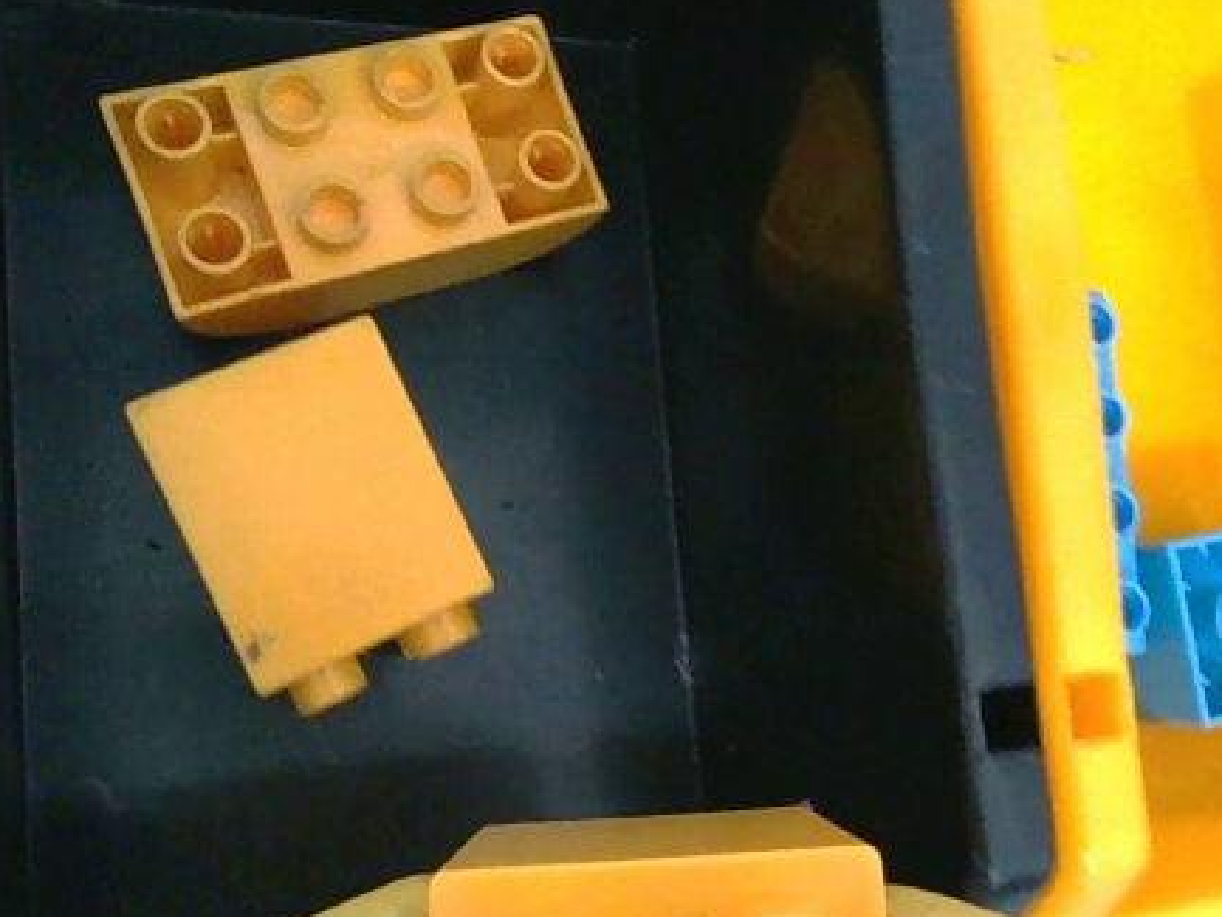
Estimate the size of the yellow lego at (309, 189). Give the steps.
Real size ≈ 6.3 cm
Endpoints: (146, 221), (581, 138)
Apparent size = √((581 - 146)² + (221 - 138)²) = 443 px
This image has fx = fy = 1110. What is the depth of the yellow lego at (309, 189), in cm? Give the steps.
Depth = focal length · real size / apparent size = 1110 · 6.3 / 443 = 15.8 cm
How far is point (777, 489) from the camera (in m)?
0.150
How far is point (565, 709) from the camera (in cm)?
17.6
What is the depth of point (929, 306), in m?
0.117
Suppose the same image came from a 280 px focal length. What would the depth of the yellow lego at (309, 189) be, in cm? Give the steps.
Depth = focal length · real size / apparent size = 280 · 6.3 / 443 = 4.0 cm
